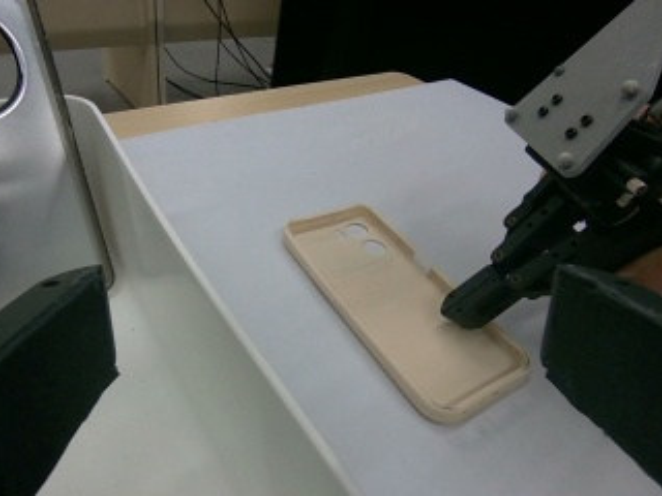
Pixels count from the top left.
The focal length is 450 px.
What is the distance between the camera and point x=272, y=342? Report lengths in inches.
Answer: 10in
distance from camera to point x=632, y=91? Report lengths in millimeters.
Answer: 187mm
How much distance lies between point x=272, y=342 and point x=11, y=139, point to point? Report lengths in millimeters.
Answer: 171mm
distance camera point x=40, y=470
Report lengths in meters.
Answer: 0.07m
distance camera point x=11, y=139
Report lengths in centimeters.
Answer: 21cm
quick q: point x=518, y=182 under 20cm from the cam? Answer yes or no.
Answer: no
